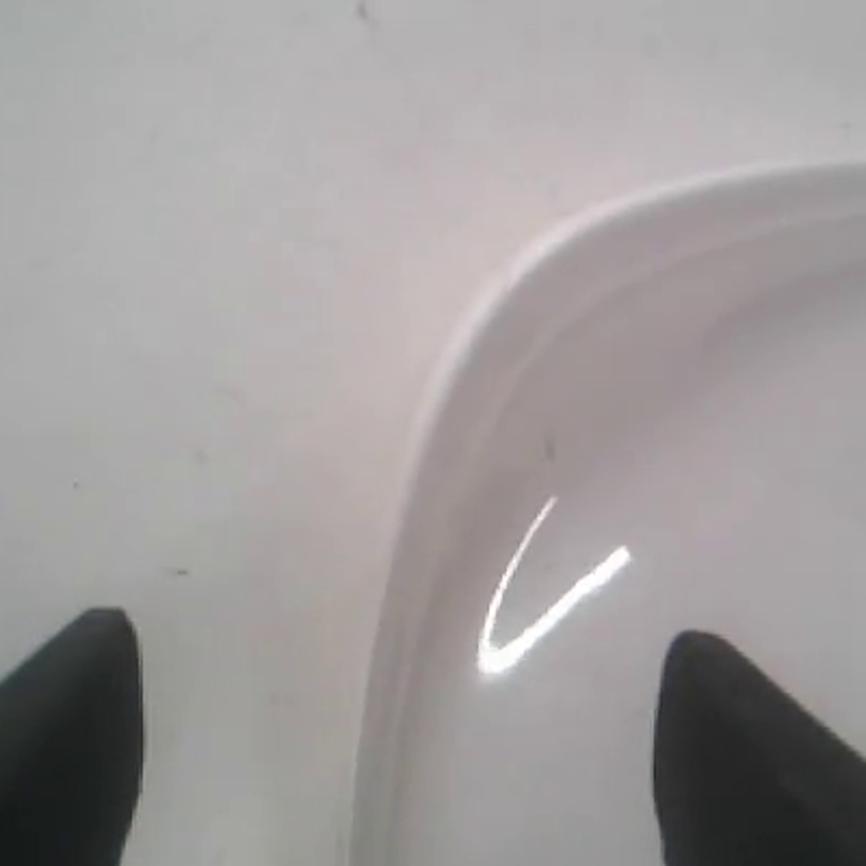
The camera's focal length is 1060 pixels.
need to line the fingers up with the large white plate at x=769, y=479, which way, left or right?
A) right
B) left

A

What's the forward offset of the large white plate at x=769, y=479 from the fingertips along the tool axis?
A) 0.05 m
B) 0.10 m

B

